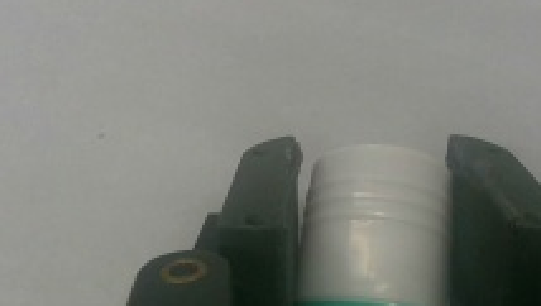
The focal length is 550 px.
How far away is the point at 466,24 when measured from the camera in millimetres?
126

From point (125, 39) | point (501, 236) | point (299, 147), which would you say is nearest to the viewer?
point (501, 236)

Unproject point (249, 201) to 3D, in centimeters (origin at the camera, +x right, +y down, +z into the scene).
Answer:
(-0.3, 0.7, 8.0)

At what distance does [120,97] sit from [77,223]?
0.030m

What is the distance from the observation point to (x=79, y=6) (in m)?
0.141

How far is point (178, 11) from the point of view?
13.7 cm

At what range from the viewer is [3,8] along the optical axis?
14.3 cm

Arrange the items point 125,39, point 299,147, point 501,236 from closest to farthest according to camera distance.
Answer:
1. point 501,236
2. point 299,147
3. point 125,39

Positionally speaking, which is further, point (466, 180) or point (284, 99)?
point (284, 99)

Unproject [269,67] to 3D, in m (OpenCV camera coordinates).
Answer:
(0.000, -0.019, 0.127)

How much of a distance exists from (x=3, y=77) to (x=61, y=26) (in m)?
0.018

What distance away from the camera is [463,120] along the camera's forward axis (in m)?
0.116

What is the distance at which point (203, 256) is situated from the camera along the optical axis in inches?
2.87

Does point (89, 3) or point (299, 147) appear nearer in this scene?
point (299, 147)

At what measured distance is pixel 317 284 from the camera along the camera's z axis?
0.082 metres

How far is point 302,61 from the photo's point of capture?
0.416 feet

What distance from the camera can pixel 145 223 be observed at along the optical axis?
114 mm

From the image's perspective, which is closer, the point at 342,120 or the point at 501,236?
the point at 501,236

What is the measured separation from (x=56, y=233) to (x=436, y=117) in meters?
0.082

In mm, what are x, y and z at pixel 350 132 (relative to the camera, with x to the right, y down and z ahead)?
(17, -4, 118)

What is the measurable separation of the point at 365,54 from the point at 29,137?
0.250 ft
